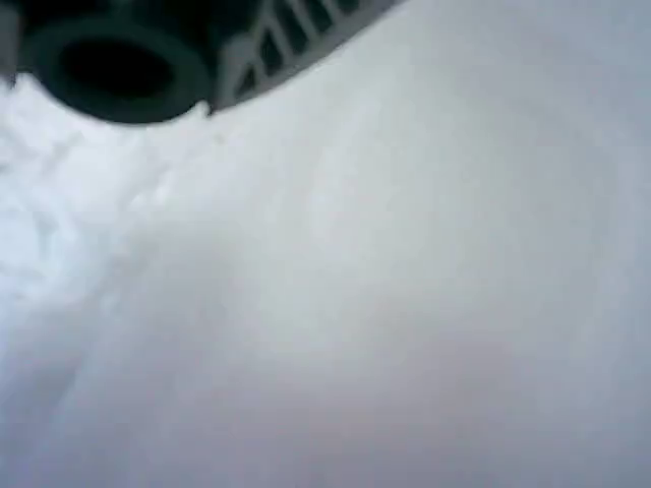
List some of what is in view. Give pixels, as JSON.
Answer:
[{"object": "black sleeve", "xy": [113, 97]}]

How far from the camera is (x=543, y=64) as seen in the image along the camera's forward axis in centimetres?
15.6

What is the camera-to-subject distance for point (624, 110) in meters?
0.16

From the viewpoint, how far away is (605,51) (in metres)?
0.15

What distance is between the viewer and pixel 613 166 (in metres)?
0.17

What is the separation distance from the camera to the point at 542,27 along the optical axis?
5.97 inches

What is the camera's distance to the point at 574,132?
16.4 cm

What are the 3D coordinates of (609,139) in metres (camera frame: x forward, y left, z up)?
(0.166, -0.098, 0.038)

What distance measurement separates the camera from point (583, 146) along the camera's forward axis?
166 millimetres

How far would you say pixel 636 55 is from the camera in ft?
0.51
